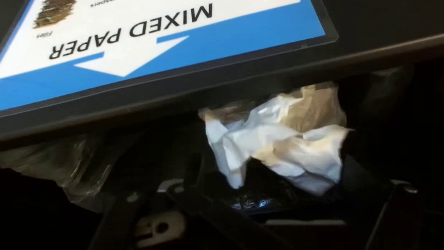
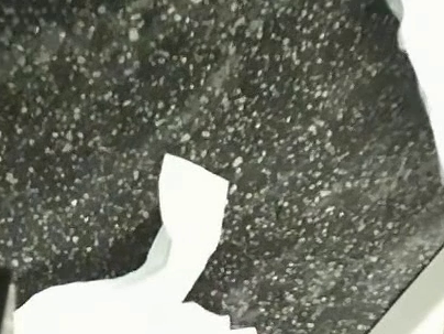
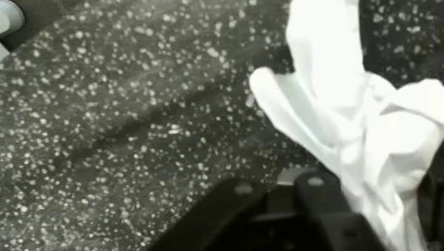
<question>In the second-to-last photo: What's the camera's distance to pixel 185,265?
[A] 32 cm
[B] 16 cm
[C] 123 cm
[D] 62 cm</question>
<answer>A</answer>
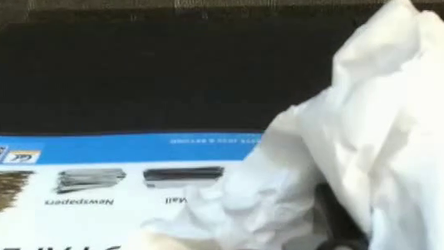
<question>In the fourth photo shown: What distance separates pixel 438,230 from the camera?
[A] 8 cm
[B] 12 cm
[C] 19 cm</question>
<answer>B</answer>
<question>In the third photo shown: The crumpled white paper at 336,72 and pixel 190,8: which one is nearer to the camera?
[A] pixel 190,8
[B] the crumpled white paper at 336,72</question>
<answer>B</answer>
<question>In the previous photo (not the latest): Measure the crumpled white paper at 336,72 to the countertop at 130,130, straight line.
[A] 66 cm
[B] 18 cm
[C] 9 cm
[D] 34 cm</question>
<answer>C</answer>
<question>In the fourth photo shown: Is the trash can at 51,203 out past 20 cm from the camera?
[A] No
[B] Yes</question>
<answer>B</answer>
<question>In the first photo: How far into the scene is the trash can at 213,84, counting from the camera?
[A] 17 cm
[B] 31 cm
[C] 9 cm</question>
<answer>A</answer>
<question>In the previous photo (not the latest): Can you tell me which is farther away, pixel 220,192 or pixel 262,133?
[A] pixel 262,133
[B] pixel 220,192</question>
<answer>A</answer>
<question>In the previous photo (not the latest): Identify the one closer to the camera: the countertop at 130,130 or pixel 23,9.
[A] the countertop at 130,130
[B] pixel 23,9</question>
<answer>A</answer>
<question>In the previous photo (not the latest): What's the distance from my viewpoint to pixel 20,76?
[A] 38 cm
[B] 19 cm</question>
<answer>B</answer>
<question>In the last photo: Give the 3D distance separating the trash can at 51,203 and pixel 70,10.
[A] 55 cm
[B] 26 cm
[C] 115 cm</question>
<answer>A</answer>
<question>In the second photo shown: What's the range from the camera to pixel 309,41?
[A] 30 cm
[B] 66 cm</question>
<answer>A</answer>
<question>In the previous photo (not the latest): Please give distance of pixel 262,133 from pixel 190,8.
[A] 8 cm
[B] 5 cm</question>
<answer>B</answer>
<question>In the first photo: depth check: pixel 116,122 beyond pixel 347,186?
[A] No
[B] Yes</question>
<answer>B</answer>
